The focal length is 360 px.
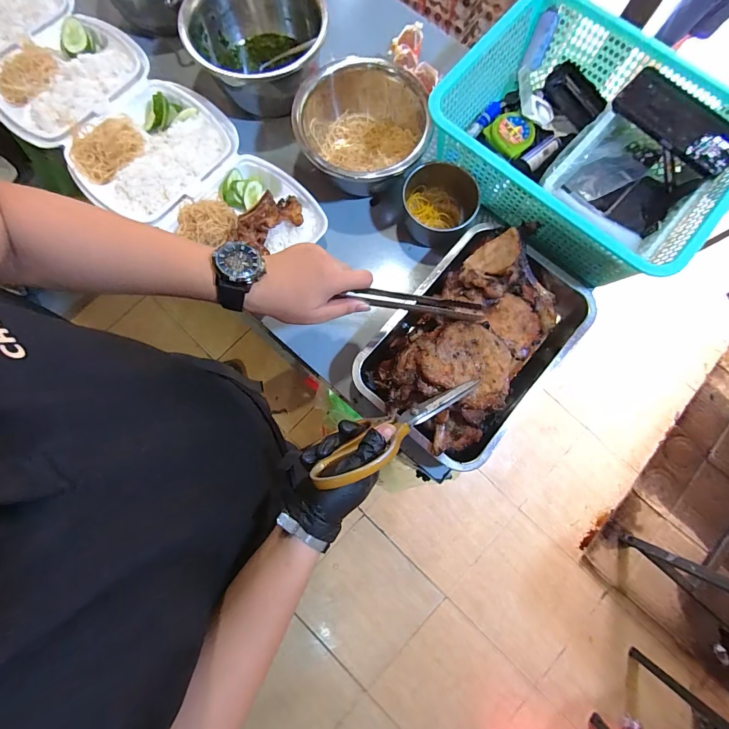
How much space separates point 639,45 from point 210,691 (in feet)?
3.01

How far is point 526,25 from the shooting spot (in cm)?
53.1

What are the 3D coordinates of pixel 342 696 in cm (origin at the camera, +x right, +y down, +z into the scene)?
(-7.1, 107.7, 116.4)

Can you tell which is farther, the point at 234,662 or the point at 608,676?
the point at 608,676

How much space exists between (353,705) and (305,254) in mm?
1443

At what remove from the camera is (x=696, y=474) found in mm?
1328

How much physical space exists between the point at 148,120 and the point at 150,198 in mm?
148

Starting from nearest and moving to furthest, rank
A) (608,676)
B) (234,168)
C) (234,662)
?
(234,662)
(234,168)
(608,676)

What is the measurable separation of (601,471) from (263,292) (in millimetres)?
1436

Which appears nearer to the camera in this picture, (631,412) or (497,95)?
(497,95)

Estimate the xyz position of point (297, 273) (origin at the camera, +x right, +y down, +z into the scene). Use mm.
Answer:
(-68, -93, 367)

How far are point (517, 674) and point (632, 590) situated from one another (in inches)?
19.00

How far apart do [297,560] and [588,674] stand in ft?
4.97

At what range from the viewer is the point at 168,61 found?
2.028 feet

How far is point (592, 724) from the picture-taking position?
3.811ft

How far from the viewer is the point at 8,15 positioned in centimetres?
57.3

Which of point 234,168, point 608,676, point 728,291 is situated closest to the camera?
point 234,168

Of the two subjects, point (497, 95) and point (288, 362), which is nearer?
point (497, 95)

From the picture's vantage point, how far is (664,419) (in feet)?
4.43

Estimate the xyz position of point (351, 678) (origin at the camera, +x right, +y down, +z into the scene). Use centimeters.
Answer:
(-4.4, 103.0, 117.9)

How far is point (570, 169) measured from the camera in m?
0.49

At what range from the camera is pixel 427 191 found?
0.56 metres

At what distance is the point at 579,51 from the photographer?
54.0cm
